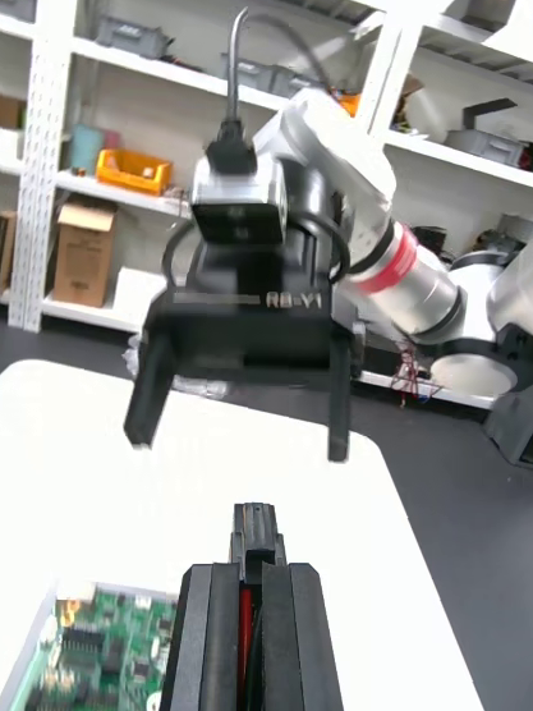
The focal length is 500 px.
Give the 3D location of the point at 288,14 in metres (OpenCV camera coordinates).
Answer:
(0.109, -1.714, 2.485)

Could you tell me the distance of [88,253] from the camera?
244.3 cm

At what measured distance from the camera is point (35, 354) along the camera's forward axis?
227.8 centimetres

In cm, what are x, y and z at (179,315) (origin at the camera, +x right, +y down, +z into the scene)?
(-4.6, -2.1, 26.4)

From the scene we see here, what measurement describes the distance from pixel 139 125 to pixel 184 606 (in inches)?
116.25

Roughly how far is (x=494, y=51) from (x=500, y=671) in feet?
8.28

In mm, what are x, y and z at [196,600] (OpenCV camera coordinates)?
(-13, 46, 94)

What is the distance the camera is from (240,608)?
0.330 feet

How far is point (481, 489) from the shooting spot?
7.630 ft

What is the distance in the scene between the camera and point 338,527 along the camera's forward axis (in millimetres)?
761

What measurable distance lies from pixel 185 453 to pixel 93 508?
19.7 centimetres

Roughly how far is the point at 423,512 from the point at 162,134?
2.29m

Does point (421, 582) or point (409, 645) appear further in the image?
point (421, 582)

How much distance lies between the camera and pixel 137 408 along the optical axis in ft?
0.83

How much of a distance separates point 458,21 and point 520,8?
663 mm

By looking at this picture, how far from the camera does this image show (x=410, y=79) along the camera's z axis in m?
2.46

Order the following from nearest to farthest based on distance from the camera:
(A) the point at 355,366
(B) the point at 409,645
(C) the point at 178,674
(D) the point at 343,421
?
(C) the point at 178,674 < (D) the point at 343,421 < (A) the point at 355,366 < (B) the point at 409,645

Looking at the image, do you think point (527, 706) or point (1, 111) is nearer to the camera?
point (527, 706)

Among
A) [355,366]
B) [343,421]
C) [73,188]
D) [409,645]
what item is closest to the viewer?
[343,421]

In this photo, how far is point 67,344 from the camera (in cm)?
245.5

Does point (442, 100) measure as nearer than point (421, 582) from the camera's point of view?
No

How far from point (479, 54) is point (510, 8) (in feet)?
0.93

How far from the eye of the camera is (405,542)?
770 mm
